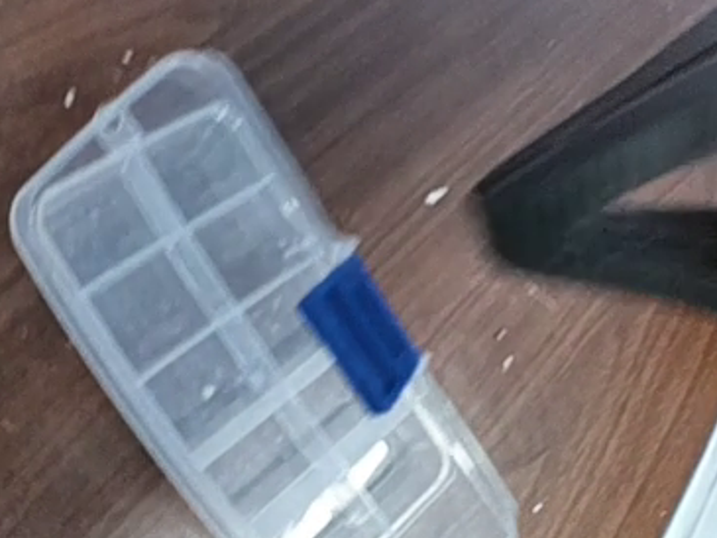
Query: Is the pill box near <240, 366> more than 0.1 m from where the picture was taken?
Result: Yes.
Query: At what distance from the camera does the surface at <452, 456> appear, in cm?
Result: Approximately 21.0 cm.
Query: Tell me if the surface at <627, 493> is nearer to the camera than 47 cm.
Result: Yes.
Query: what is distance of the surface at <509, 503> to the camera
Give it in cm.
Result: Approximately 21.7 cm.
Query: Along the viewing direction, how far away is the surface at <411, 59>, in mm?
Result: Approximately 236 mm.
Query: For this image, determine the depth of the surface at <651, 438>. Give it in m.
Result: Approximately 0.262 m.
